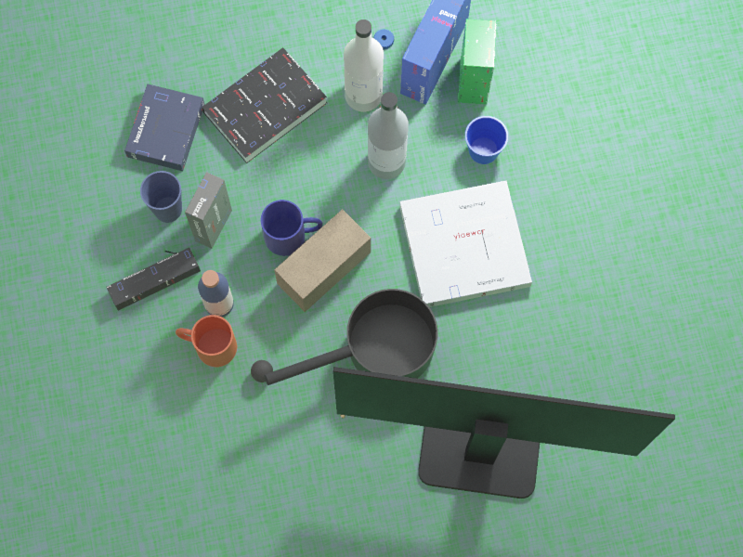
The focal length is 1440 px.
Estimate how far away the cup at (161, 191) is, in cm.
279.2
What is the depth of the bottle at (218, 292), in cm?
272.6
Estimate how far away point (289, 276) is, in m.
2.722
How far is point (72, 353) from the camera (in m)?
2.771
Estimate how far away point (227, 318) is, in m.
2.793
